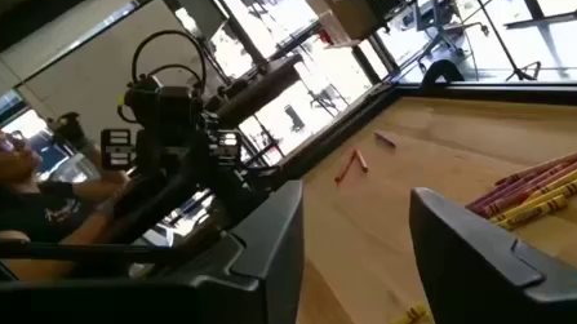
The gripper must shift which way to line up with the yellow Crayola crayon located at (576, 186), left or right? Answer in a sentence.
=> To reach the yellow Crayola crayon located at (576, 186), the hand has to go right.
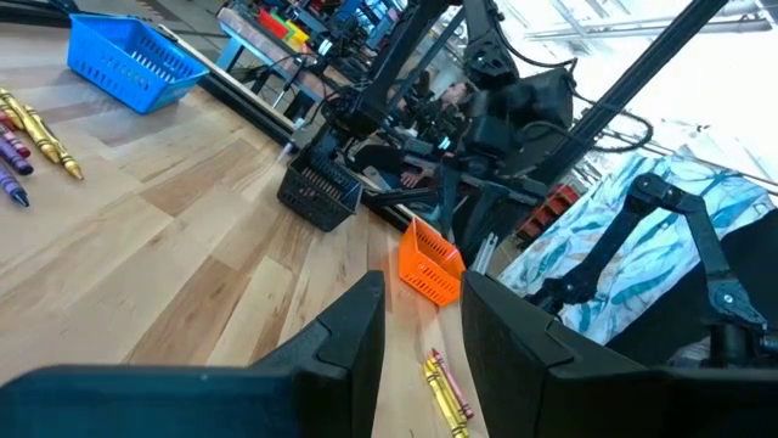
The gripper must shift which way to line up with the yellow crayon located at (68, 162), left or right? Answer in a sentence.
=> To reach the yellow crayon located at (68, 162), the hand has to go left.
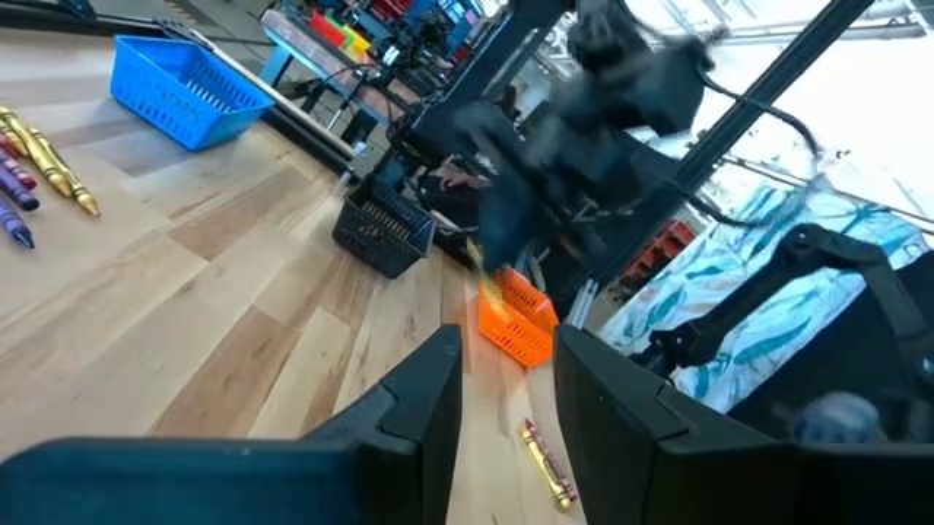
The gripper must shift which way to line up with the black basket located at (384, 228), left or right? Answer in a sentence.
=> To reach the black basket located at (384, 228), the hand has to go left.
